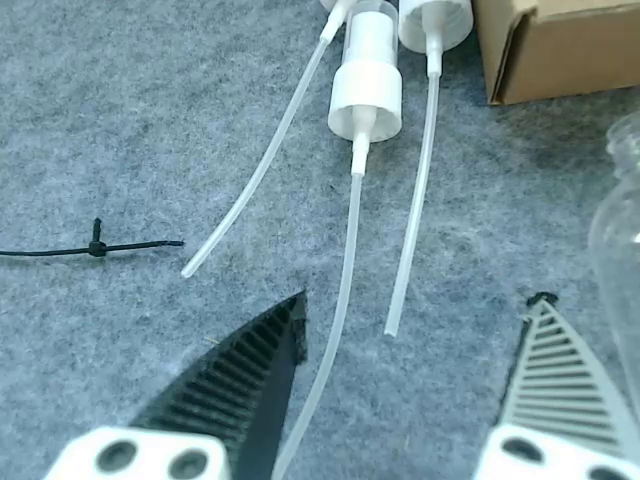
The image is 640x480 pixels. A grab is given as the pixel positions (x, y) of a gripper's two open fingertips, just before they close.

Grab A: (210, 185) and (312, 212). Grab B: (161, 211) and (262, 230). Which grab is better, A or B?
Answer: A

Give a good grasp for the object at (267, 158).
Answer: [[247, 142], [313, 166]]

